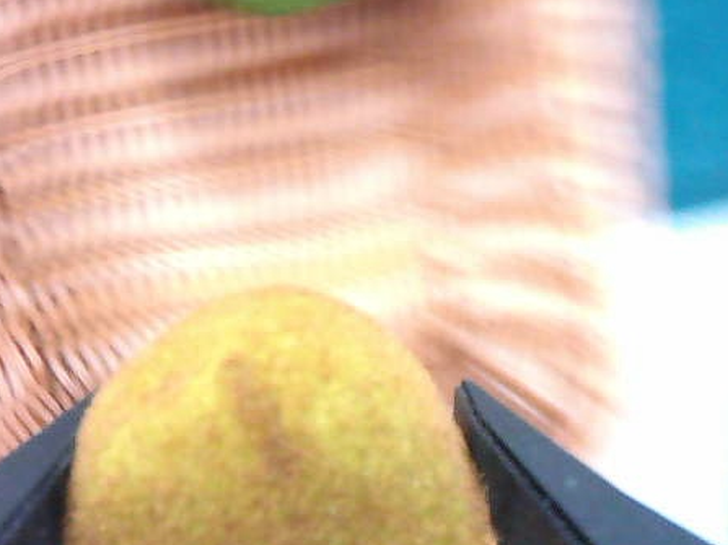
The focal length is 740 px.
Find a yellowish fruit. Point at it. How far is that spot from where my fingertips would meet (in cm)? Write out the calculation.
Where the fingertips would meet: pixel (295, 406), depth: about 12.3 cm
Yellowish fruit: pixel (280, 464), depth: about 8.3 cm
Ahead = object depth - fingertip depth = 8.3 - 12.3 = -4.0 cm
Right of the fingertips: about -0.2 cm
Down from the fingertips: about -0.3 cm
Straight-line distance = sqrt(ahead^2 + right^2 + down^2) = sqrt((-4.0)^2 + (-0.2)^2 + (-0.3)^2) = 4.0 cm
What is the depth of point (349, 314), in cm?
9.7
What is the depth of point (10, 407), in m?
0.216
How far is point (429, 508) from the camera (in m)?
0.085
